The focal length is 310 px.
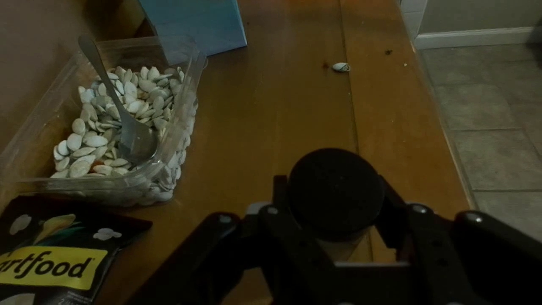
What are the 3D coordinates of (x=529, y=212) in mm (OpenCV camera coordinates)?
(893, 202, 1083)

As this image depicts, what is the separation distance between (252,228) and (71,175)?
0.209 meters

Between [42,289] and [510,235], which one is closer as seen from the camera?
[510,235]

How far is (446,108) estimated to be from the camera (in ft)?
4.699

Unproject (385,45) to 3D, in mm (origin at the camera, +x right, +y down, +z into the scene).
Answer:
(138, -133, 381)

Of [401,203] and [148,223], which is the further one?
[148,223]

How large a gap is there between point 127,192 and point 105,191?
0.052 ft

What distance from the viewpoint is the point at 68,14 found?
0.341 m

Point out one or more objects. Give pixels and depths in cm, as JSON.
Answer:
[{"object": "round black lid", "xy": [336, 190], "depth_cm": 13.5}, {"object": "black snack bag", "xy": [51, 254], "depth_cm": 21.5}]

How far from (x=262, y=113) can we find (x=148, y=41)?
140 millimetres

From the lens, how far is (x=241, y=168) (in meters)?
0.293

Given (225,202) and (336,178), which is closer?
(336,178)

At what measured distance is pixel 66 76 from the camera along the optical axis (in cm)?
30.6

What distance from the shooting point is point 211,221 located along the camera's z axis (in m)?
0.117

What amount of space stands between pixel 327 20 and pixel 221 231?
1.302 ft

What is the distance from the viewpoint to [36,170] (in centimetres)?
26.1

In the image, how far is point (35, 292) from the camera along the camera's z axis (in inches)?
7.82

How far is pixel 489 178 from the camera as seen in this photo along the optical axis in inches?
46.63
